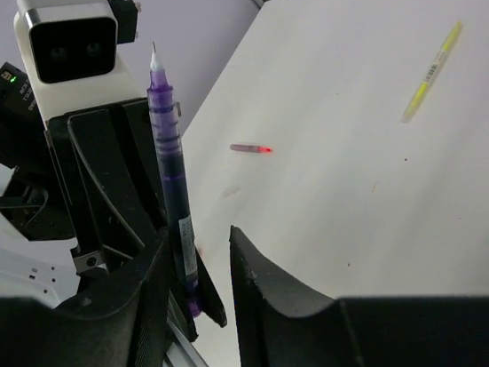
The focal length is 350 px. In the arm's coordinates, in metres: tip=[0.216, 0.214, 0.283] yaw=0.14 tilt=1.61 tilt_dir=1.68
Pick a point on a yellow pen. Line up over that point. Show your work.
Yellow pen: at (417, 99)
Going straight down, the gripper lands at: (199, 235)
Offset right in the image ≈ 0.113 m
Offset up in the image ≈ 0.276 m
Image right, in the arm's axes = (cos(yaw), sin(yaw)) = (cos(0.14), sin(0.14)) = (0.990, 0.140)
Image up, in the arm's axes = (-sin(yaw), cos(yaw)) = (-0.140, 0.990)
Move = offset right × image right + offset up × image up = 0.113 × (0.990, 0.140) + 0.276 × (-0.140, 0.990) = (0.073, 0.289) m
New position = tip + move = (0.216, 0.214) + (0.073, 0.289) = (0.289, 0.503) m
Length of the move = √(0.073² + 0.289²) = 0.298 m
Lined up to begin with (within 0.02 m)? 0.298 ≥ 0.02, so no
